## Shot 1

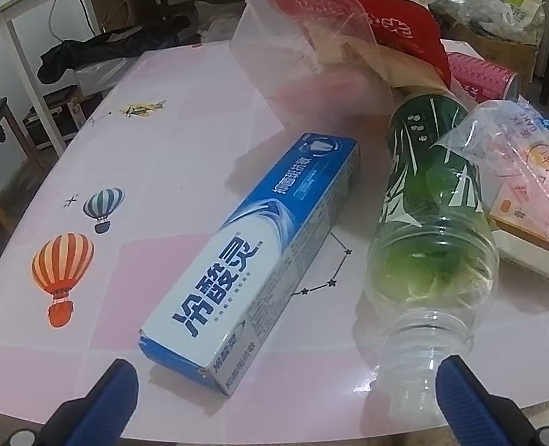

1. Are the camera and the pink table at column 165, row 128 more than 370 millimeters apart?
yes
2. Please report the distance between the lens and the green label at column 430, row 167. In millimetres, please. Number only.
204
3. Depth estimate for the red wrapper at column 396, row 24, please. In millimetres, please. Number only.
207
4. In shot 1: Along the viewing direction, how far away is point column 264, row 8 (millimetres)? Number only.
240
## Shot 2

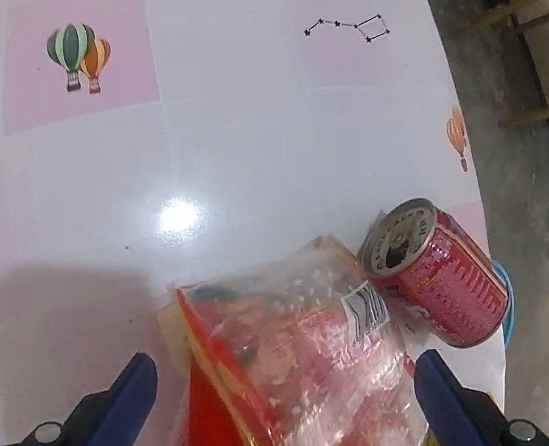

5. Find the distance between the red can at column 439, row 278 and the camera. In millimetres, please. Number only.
202
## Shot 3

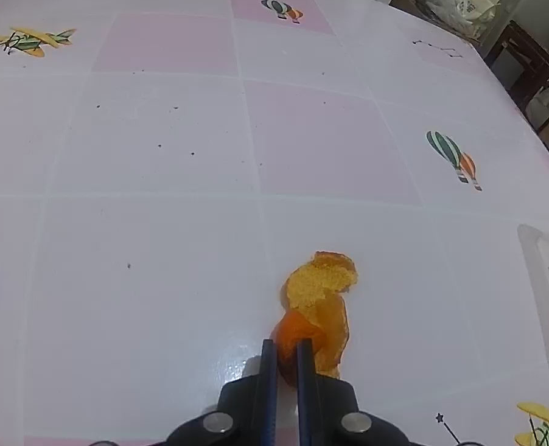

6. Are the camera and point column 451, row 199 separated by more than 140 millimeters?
yes
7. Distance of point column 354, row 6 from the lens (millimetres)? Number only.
389
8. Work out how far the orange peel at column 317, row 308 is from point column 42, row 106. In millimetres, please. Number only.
180
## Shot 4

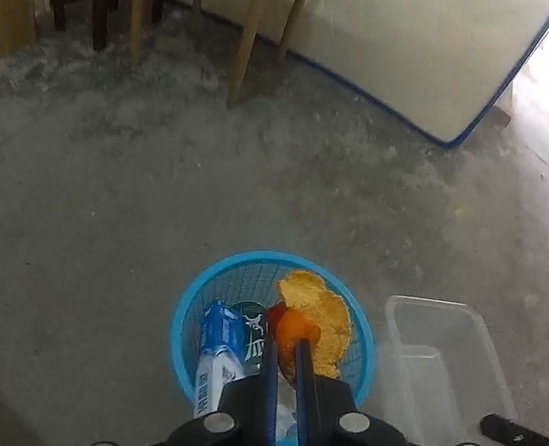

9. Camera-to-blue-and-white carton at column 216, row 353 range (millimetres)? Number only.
385
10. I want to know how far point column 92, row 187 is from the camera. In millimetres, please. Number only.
728
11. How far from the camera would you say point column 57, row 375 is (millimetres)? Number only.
498
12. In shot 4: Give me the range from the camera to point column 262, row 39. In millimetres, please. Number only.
1242
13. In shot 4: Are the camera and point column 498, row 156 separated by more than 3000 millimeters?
no
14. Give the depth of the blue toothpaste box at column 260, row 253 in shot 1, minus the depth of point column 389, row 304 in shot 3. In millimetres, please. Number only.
50
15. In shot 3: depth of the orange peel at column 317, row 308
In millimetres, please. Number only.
136
